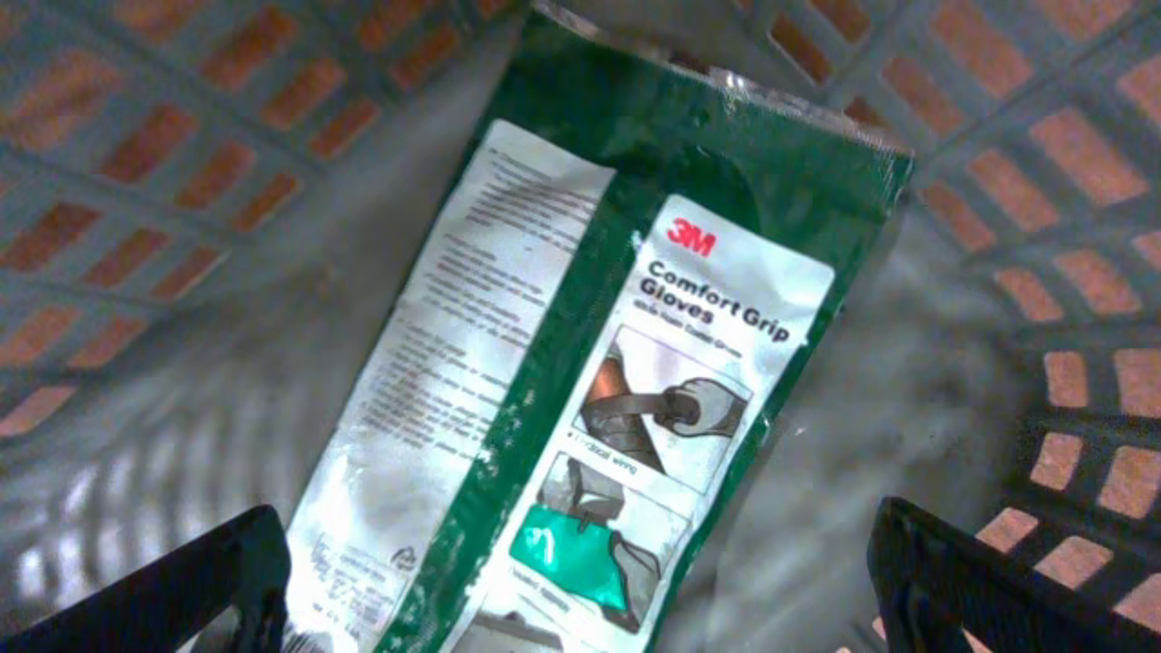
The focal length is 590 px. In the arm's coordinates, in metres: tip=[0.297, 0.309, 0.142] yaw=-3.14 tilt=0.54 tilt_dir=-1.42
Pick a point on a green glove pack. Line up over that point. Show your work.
Green glove pack: at (617, 345)
Going straight down, the gripper lands at: (606, 451)
Offset right in the picture ~ 0.004 m
Offset up in the picture ~ 0.035 m
Picture right, in the arm's axes = (cos(yaw), sin(yaw)) = (cos(-3.14), sin(-3.14)) = (-1.000, -0.002)
Picture up, in the arm's axes = (-sin(yaw), cos(yaw)) = (0.002, -1.000)
Move = offset right * picture right + offset up * picture up = 0.004 * (-1.000, -0.002) + 0.035 * (0.002, -1.000) = (-0.004, -0.035) m
Target = tip + move = (0.297, 0.309) + (-0.004, -0.035) = (0.293, 0.274) m
Length of the move = sqrt((-0.004)**2 + (-0.035)**2) = 0.035 m
Already lined up (within 0.02 m)? 0.035 >= 0.02, so no
